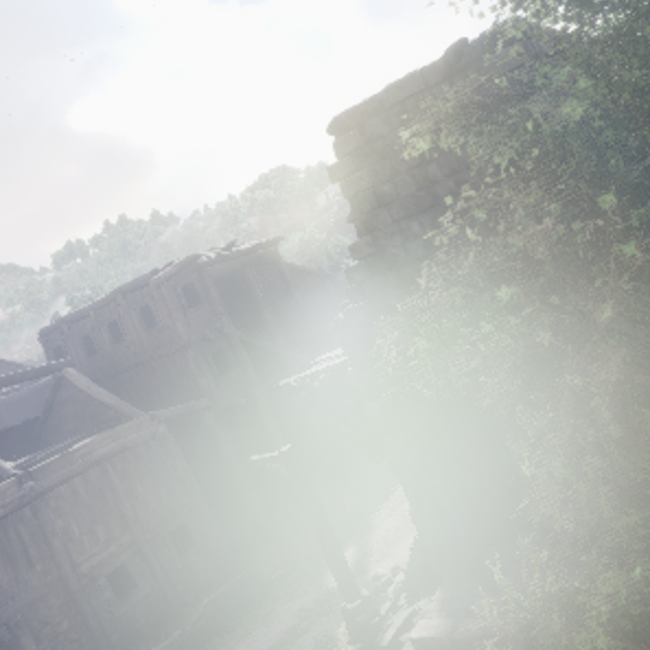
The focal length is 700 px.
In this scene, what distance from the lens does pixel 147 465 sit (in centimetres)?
2333

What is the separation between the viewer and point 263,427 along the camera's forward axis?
92.4ft

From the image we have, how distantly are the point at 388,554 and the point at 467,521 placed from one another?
18.3ft

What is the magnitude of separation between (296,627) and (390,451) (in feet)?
19.0

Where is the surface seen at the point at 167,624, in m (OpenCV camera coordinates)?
(-4.74, 8.88, 21.78)

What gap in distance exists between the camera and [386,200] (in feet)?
45.3

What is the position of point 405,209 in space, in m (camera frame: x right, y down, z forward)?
(1.59, -2.32, 13.67)

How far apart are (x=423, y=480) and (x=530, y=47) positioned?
8992 millimetres

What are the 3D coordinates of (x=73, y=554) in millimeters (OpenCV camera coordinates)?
(-7300, 6568, 20864)

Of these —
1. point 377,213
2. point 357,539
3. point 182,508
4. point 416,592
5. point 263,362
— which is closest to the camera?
point 377,213

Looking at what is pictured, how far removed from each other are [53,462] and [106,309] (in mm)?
8659

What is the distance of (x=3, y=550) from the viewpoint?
64.4 feet

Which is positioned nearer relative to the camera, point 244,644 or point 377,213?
point 377,213

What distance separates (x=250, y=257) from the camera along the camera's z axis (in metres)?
29.7

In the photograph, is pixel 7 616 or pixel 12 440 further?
pixel 12 440

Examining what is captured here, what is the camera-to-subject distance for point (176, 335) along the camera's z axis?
26.2 m

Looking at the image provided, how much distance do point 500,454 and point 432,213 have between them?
7.20m

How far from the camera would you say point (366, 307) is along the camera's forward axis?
1473 cm

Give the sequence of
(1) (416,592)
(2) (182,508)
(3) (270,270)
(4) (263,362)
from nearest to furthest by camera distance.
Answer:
1. (1) (416,592)
2. (2) (182,508)
3. (4) (263,362)
4. (3) (270,270)

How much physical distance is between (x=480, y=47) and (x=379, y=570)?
13230 millimetres

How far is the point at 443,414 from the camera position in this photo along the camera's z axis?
15.4 m

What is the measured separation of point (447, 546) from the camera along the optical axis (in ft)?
51.1

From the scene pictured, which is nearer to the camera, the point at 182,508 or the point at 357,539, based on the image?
the point at 357,539
